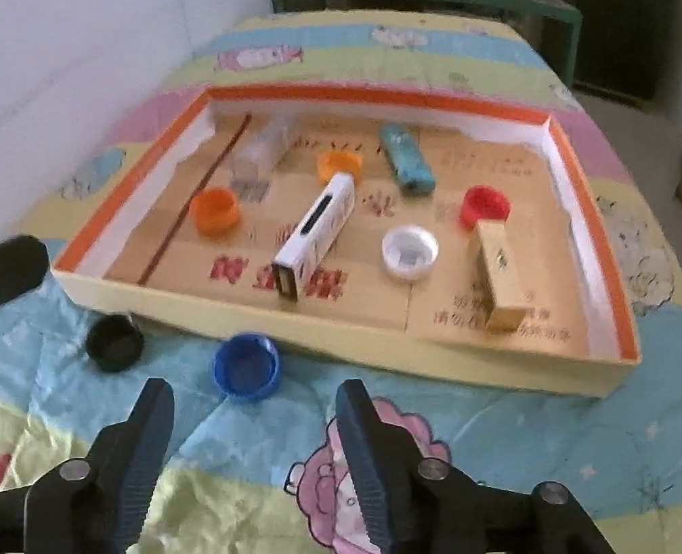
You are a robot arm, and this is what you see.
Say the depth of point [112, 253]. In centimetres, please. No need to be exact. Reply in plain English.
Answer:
Maybe 23 cm.
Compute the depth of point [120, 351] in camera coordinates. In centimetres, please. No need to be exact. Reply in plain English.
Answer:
Around 19 cm.
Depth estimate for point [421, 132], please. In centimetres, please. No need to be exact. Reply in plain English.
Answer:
Somewhere near 32 cm.
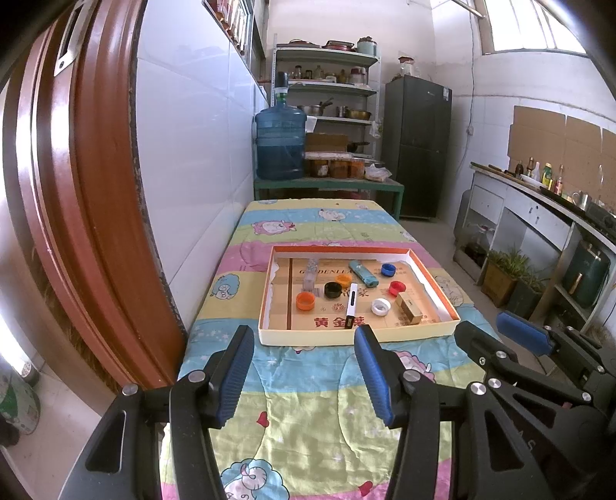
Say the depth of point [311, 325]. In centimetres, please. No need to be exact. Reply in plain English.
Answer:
Maybe 34 cm.
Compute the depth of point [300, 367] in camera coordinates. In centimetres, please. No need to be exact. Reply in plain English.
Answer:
Around 28 cm.
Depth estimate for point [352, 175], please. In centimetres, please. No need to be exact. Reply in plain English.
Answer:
Somewhere near 123 cm.
